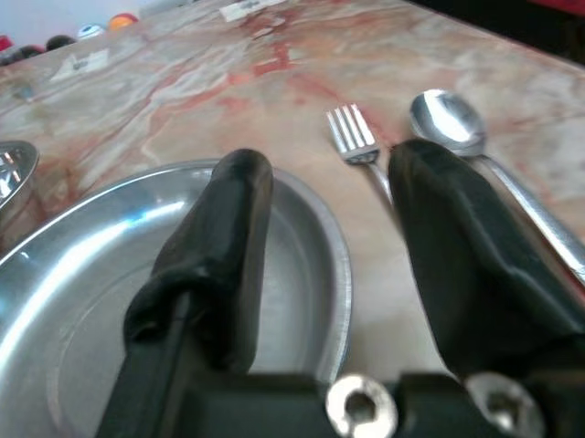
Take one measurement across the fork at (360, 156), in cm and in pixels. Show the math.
Real size ≈ 2.2 cm
Endpoints: (348, 163), (378, 148)
Size in pixels = sqrt((378 - 348)^2 + (163 - 148)^2) = 34 px
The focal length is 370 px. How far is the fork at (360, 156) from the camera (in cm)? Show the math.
Depth = focal length * real size / size in pixels = 370 * 2.2 / 34 = 23.9 cm
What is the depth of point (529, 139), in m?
0.21
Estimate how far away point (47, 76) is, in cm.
59.7
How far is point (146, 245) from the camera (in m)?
0.21
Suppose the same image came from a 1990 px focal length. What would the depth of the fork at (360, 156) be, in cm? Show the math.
Depth = focal length * real size / size in pixels = 1990 * 2.2 / 34 = 128.8 cm
